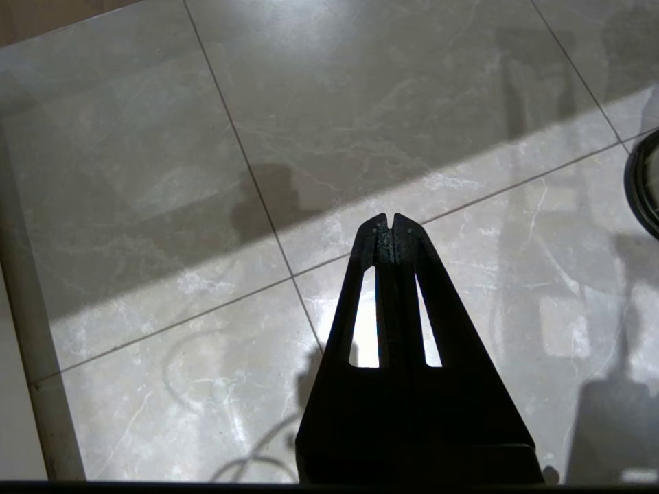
- Compute the depth of point (171, 278) in camera coordinates.
- 0.723m
- Given 0.3m, is point (253, 475) nearer the camera than that?
- No
- Is distance camera to point (653, 98) smaller than 0.4m?
- No
- Where along the depth axis is point (283, 306), counting from the camera?
- 0.702m
- Find the depth of point (591, 154).
- 0.754m
- How far does point (476, 203) lie from the point of view of this shot?
- 0.739m
